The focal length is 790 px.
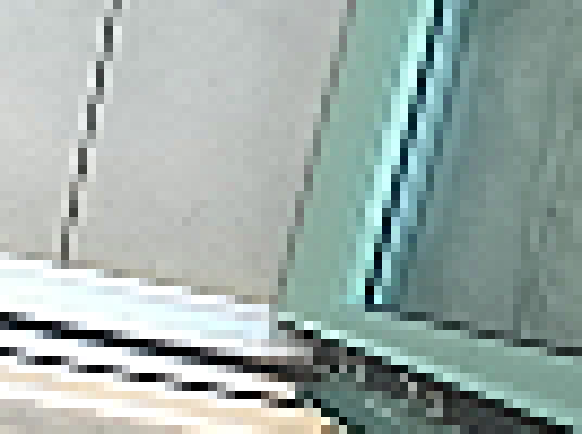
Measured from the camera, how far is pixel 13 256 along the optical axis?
1.090 m

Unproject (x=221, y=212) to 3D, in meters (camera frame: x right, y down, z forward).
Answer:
(-0.104, -0.006, 1.160)

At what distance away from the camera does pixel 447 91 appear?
2.775ft

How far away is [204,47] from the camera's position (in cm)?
115.1

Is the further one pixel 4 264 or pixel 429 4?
pixel 4 264

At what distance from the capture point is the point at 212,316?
115.3 centimetres

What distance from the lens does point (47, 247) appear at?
1098 mm

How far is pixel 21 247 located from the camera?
3.572 feet

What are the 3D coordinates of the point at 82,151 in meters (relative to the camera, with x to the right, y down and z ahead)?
(-0.301, -0.094, 1.113)

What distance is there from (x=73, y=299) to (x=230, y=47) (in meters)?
0.434

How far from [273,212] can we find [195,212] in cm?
11.8

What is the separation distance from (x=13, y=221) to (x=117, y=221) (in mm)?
145

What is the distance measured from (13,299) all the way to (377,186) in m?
0.556

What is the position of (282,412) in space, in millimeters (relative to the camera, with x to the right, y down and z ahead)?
(-15, 293, 1181)

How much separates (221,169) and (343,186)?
0.997ft

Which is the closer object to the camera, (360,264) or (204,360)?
(360,264)

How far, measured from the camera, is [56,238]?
1101 mm

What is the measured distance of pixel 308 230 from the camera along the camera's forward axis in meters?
0.963

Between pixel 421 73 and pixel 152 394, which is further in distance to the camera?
pixel 152 394

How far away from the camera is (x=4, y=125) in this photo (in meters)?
1.081

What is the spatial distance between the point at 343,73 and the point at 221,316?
404mm
